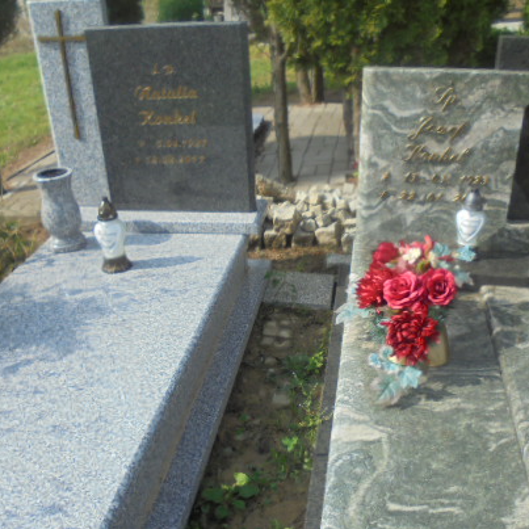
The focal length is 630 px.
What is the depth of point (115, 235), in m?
2.29
